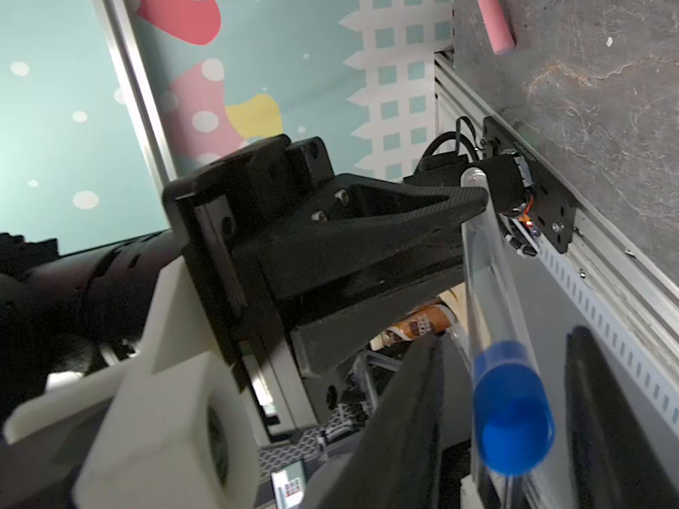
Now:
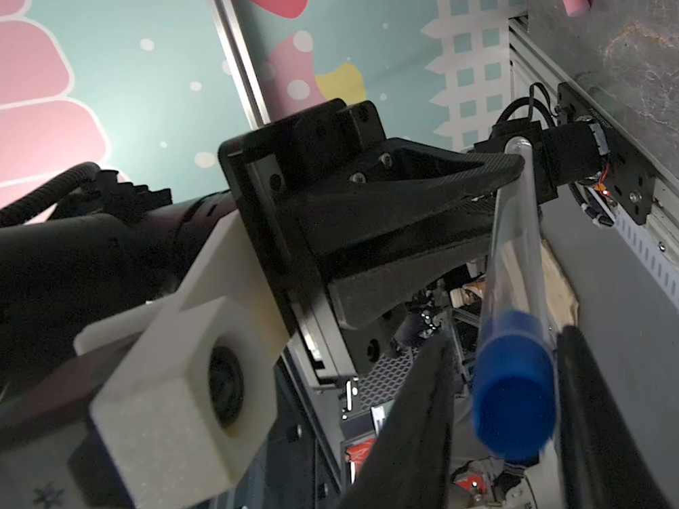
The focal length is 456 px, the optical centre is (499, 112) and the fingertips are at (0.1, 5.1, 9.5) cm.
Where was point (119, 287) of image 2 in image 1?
[14, 359]
